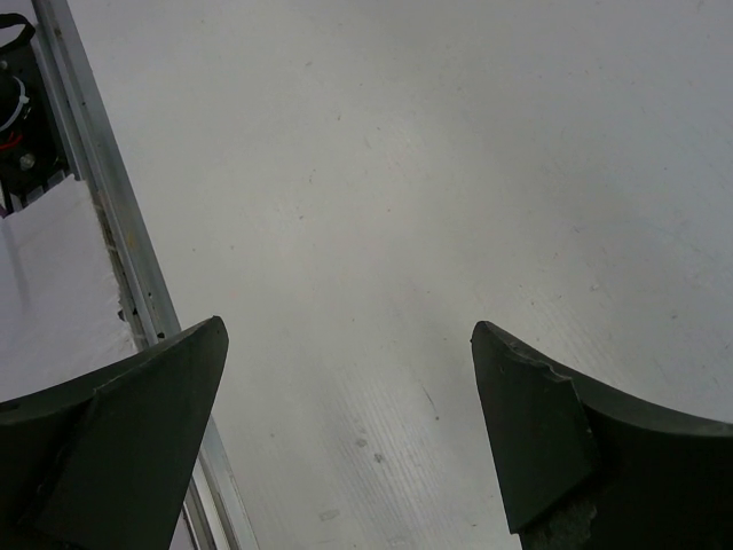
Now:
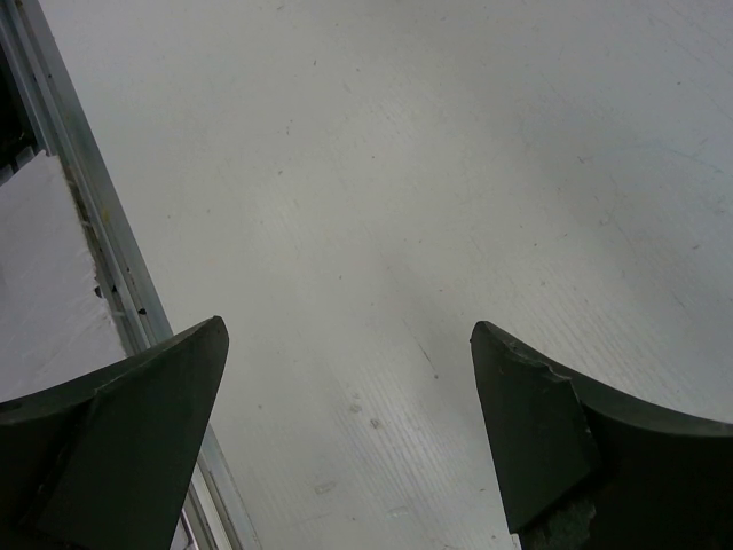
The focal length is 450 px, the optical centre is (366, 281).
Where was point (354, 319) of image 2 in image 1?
[364, 359]
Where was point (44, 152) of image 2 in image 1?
[73, 176]
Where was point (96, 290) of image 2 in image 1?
[120, 313]
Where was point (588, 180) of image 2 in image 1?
[582, 248]
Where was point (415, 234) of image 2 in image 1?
[424, 285]
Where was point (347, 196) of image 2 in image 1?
[363, 244]
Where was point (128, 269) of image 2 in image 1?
[151, 295]
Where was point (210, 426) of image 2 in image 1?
[222, 450]
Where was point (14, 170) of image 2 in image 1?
[44, 190]
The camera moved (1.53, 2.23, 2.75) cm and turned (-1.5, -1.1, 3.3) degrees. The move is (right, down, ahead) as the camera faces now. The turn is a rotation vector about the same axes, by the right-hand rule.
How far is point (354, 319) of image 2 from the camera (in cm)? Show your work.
Match in image 1: (364, 359)
Lens distortion: small
Without the rotation = (364, 359) rotated by (1.5, 1.1, -3.3) degrees = (377, 347)
Parallax in y = 347 - 319 = 28 px
Pixels from centre = 347 - 281 = 66 px
Depth = (focal length * move down - pixels from centre * move ahead) / parallax = (450 * 2.23 - 66 * 2.75) / 28 = (1003.5 - 181.5) / 28 = 822 / 28 = 29.4 cm
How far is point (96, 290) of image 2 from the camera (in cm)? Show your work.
Match in image 1: (120, 313)
Lens distortion: small
Without the rotation = (120, 313) rotated by (1.5, 1.1, -3.3) degrees = (133, 315)
Parallax in x = 133 - 96 = 37 px
Pixels from centre = 133 - 366 = -233 px
Depth = (focal length * move right - pixels from centre * move ahead) / parallax = (450 * 1.53 - (-233) * 2.75) / 37 = (688.5 - (-640.75)) / 37 = 1329.25 / 37 = 35.9 cm
